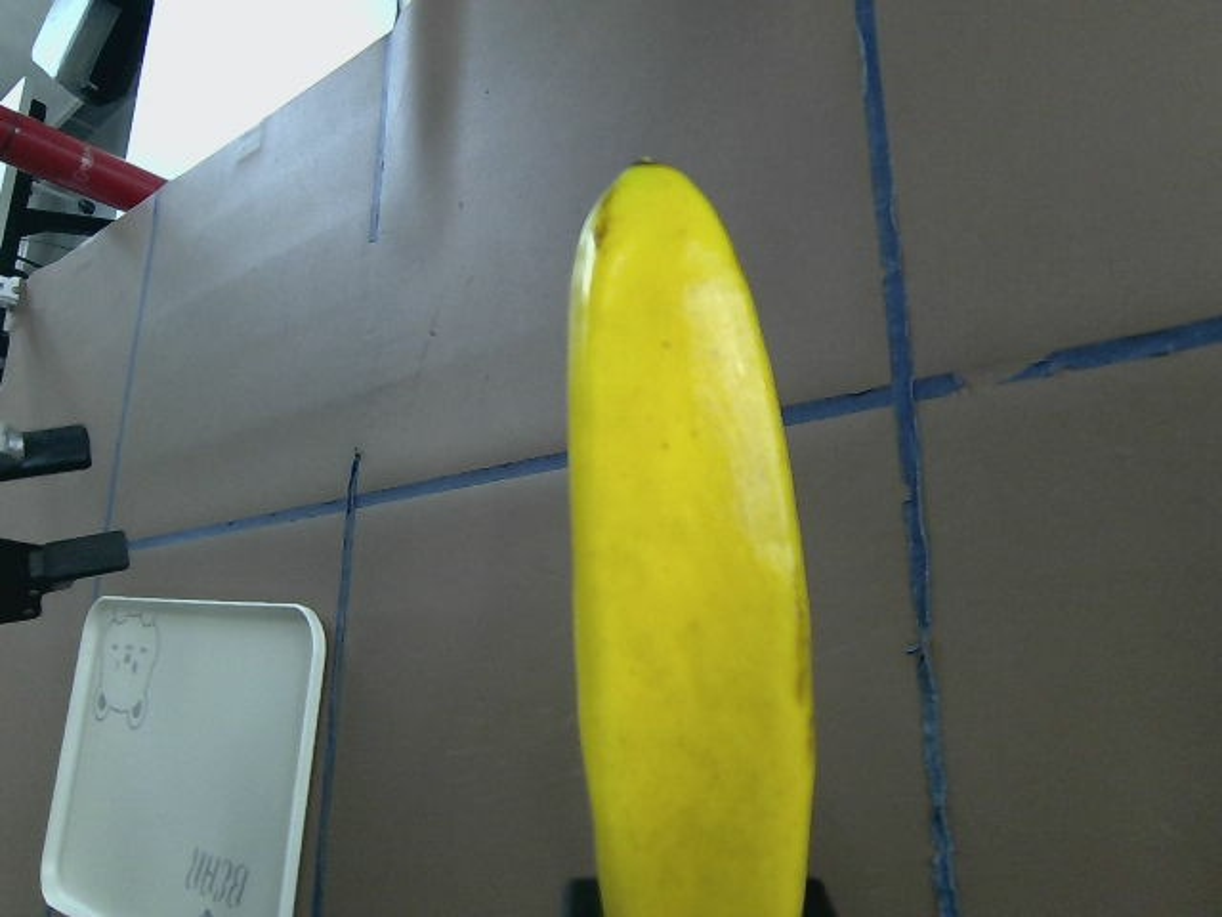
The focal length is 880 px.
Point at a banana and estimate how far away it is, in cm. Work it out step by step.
Location: (690, 577)
Edges: (573, 547), (798, 536)
Size in the image = sqrt((798 - 573)^2 + (547 - 536)^2) = 225 px
Actual size ≈ 3.3 cm
Depth = focal length * actual size / size in the image = 880 * 3.3 / 225 = 12.9 cm
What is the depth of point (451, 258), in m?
0.615
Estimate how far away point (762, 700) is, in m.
0.121
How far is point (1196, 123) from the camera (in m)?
0.341
